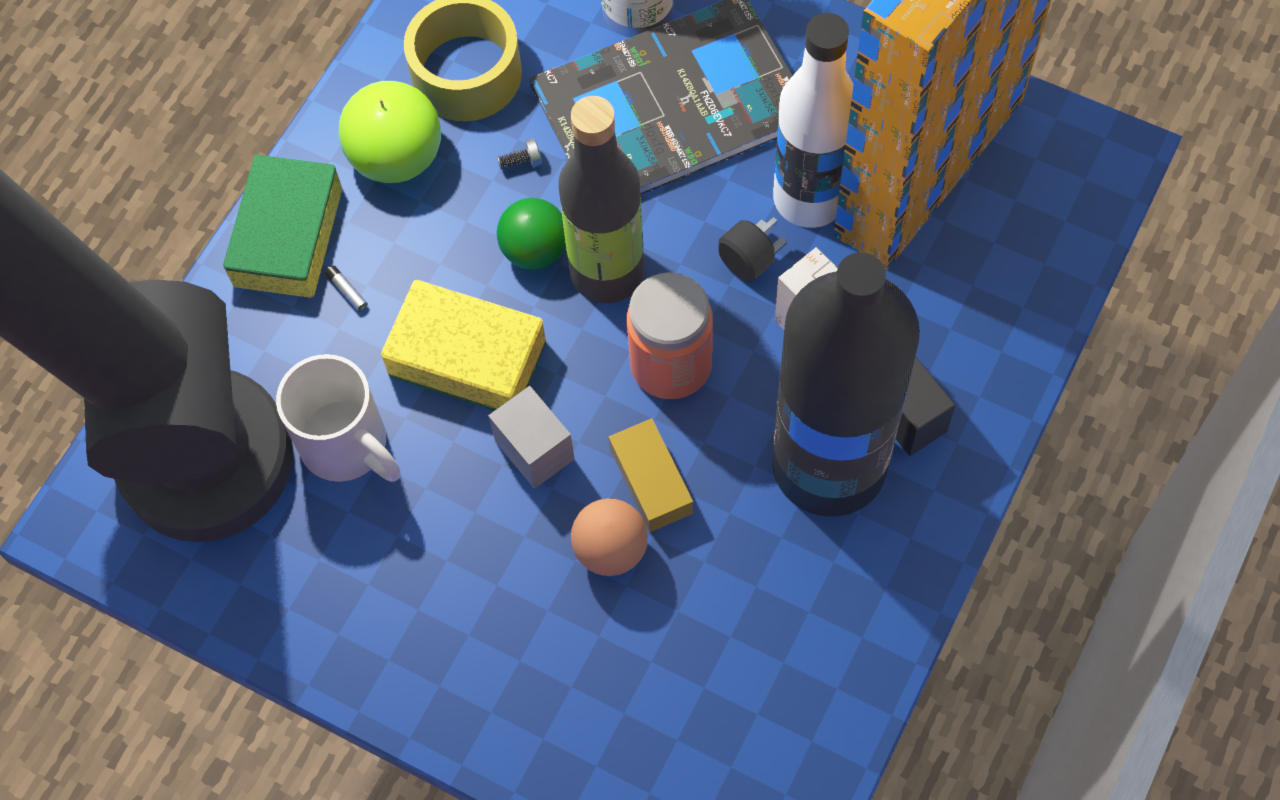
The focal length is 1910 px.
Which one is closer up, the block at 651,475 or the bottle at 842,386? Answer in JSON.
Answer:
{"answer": "bottle"}
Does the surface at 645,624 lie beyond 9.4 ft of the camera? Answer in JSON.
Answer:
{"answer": false}
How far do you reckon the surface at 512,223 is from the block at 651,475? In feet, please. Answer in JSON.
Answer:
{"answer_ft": 0.8}
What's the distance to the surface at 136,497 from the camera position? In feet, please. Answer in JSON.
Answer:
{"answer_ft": 4.7}
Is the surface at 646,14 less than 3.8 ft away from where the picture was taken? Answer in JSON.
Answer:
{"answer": false}
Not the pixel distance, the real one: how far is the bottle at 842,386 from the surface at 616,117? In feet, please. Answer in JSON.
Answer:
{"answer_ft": 1.4}
